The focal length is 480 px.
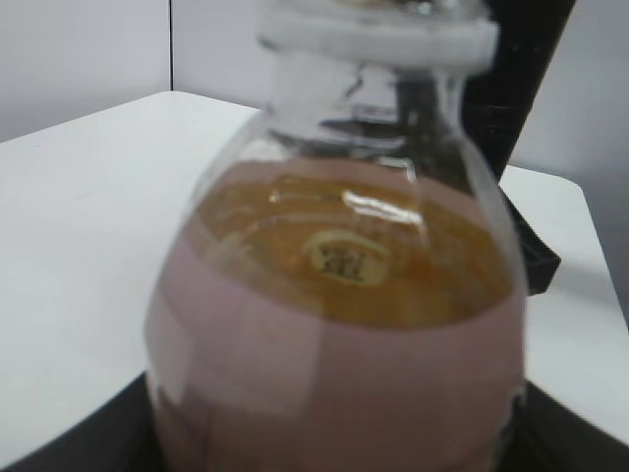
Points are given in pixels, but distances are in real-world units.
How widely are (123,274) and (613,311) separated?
0.924 feet

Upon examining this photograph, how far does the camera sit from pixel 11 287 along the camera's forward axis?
23.6 centimetres

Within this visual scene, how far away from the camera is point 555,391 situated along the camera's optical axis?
21.8 centimetres

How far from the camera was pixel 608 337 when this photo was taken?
10.40 inches

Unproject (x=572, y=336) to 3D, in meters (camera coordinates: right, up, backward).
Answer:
(0.136, -0.061, -0.258)

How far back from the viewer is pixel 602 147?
456mm

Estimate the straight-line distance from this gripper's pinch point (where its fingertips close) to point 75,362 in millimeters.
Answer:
133

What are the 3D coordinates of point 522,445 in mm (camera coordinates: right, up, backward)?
(30, -32, -71)

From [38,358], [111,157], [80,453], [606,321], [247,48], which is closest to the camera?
[80,453]

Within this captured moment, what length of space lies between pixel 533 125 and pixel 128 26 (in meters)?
0.44

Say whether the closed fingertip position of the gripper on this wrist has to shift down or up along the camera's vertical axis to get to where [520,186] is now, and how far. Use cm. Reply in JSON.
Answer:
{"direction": "up", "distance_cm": 6.6}

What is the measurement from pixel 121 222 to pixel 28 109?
0.25 m

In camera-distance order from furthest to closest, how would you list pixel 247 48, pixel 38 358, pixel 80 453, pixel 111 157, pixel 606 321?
1. pixel 247 48
2. pixel 111 157
3. pixel 606 321
4. pixel 38 358
5. pixel 80 453

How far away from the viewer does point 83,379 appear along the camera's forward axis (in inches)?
7.65

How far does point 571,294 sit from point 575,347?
5.5 centimetres

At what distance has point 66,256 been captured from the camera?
26.5 cm

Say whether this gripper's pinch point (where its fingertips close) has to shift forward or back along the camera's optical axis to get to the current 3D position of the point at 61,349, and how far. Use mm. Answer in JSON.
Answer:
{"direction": "forward", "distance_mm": 86}

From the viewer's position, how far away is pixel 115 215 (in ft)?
1.01

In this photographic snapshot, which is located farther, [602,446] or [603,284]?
[603,284]

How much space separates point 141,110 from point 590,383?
450 mm

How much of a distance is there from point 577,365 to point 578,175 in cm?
29.5

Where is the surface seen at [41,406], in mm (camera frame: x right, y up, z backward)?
(-102, -68, -180)

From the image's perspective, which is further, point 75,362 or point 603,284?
point 603,284

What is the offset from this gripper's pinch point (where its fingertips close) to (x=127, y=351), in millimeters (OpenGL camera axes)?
(-85, -24, -91)

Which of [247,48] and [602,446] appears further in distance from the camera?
[247,48]

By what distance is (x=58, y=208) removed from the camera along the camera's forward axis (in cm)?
30.7

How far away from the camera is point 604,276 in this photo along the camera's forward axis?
1.065 feet
